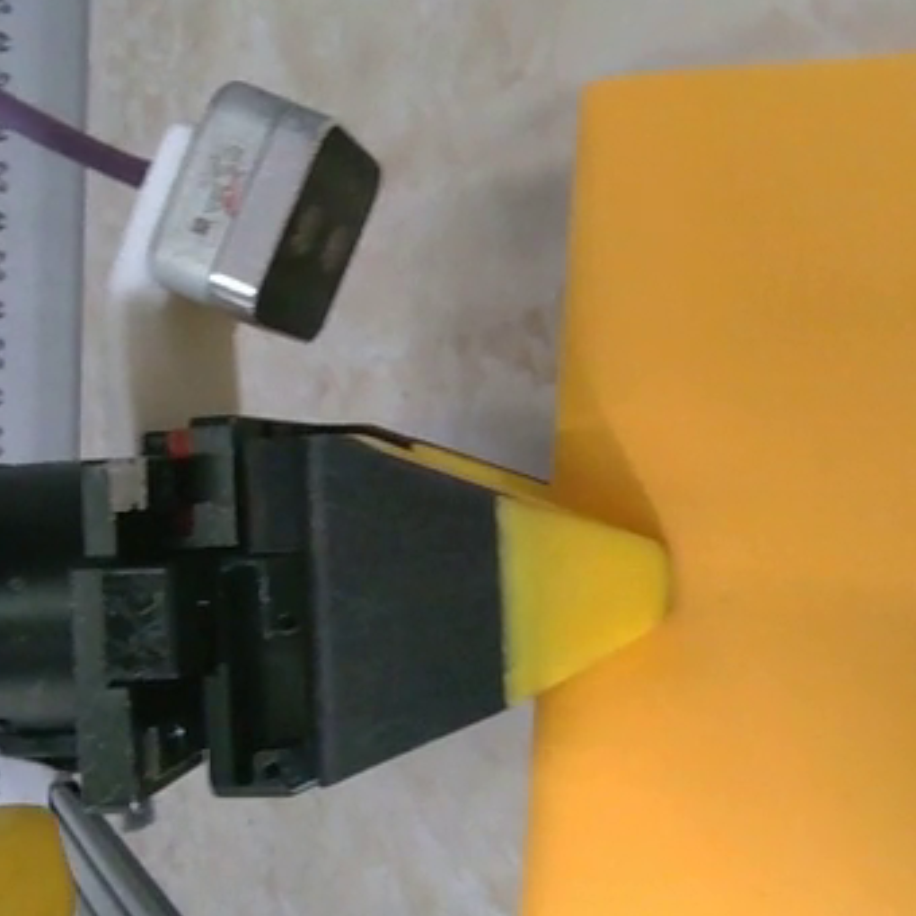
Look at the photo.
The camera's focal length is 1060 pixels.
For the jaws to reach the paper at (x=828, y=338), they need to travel 5.2cm to the right, 0.6cm up and 12.2cm forward.
